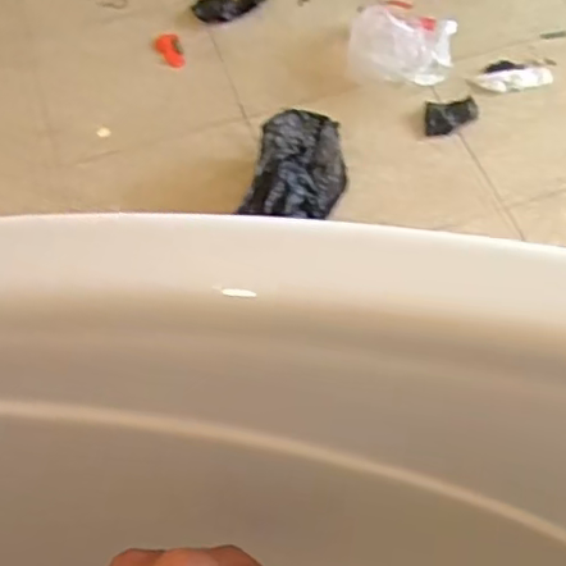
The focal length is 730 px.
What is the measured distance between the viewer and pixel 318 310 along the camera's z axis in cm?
55.5

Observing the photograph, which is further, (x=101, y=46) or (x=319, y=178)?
(x=101, y=46)

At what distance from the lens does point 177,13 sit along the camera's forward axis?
126.3cm

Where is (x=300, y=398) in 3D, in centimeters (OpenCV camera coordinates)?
(1.4, 9.3, 58.6)

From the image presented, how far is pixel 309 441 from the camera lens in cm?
60.4

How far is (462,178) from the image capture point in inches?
41.95

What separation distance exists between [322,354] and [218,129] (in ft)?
2.11

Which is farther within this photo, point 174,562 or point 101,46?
point 101,46

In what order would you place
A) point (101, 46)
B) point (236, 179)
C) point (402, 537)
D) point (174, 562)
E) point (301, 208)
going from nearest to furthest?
1. point (174, 562)
2. point (402, 537)
3. point (301, 208)
4. point (236, 179)
5. point (101, 46)

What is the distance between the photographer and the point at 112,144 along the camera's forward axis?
111.6 centimetres

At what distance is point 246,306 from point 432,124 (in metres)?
0.67

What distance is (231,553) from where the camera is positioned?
37.3cm

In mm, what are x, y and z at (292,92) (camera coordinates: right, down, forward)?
(15, -298, 1159)

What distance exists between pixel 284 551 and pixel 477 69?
2.762 feet

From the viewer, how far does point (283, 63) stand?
119.6cm

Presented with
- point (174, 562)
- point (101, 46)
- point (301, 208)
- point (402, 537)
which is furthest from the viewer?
point (101, 46)

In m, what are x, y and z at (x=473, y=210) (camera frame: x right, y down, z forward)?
(0.267, -0.101, 1.029)

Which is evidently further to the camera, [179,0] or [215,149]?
[179,0]

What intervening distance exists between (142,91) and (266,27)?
24.3cm

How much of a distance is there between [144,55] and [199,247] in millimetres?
773

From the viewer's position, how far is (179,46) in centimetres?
121.7

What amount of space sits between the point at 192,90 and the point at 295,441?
0.73m

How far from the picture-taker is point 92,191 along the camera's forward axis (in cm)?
106.3
